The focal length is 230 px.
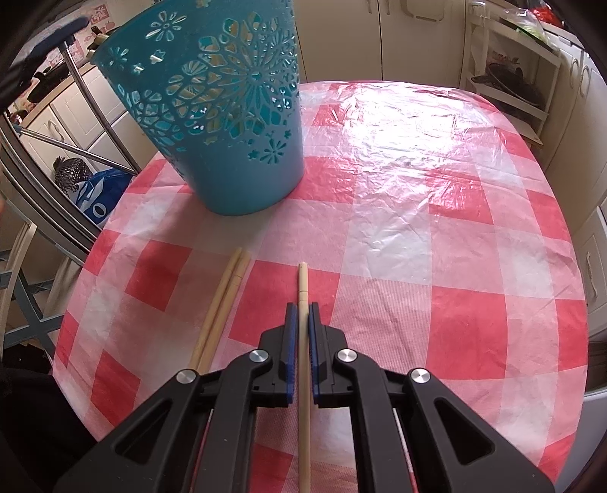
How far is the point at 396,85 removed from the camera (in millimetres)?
259

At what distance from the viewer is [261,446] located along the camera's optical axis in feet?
0.306

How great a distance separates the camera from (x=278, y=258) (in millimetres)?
152

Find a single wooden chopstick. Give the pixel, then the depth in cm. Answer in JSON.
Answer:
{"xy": [302, 284], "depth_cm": 13.7}

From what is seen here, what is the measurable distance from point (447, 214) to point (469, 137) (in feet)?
0.427

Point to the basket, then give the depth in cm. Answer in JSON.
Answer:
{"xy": [224, 113], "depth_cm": 10.1}

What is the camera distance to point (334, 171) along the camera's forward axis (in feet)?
0.606

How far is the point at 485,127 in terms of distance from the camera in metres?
0.189

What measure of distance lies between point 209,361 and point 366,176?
175mm

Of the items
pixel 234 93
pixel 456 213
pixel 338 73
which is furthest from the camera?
pixel 338 73

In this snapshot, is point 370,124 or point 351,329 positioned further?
point 370,124

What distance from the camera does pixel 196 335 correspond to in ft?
0.433

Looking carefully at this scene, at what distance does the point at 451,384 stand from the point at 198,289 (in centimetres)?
17.0

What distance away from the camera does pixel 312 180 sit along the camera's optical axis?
0.184 m

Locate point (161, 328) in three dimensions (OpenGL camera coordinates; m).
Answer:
(-0.101, -0.053, -0.137)

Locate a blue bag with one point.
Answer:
(94, 189)

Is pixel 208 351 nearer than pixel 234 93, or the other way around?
pixel 234 93

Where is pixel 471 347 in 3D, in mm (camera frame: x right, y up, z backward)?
(96, -54, -100)

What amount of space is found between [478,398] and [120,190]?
866 mm

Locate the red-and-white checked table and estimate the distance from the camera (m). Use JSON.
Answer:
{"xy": [436, 234], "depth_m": 0.140}

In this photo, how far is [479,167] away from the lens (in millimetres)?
162

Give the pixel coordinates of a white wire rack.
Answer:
(508,72)
